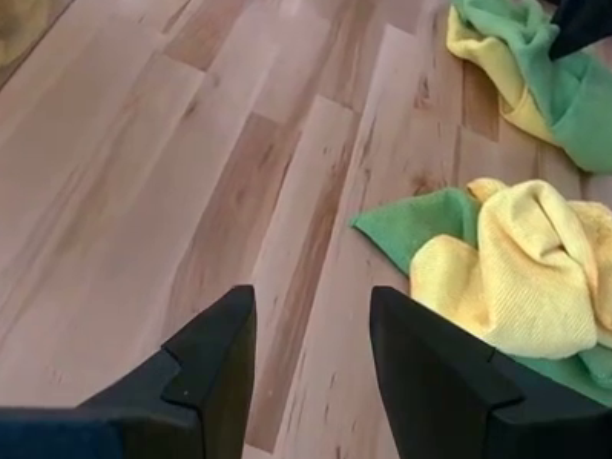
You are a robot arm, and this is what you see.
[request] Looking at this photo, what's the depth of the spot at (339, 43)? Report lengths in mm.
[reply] Estimated at 472 millimeters.
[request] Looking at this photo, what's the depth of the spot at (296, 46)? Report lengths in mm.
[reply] Estimated at 449 millimeters.
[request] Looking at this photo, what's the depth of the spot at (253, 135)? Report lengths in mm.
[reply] Estimated at 380 millimeters.
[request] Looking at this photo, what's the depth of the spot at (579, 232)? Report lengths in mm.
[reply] Estimated at 336 millimeters.
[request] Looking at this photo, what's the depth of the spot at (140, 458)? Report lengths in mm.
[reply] Estimated at 37 millimeters.
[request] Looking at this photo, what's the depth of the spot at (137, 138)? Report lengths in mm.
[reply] Estimated at 342 millimeters.
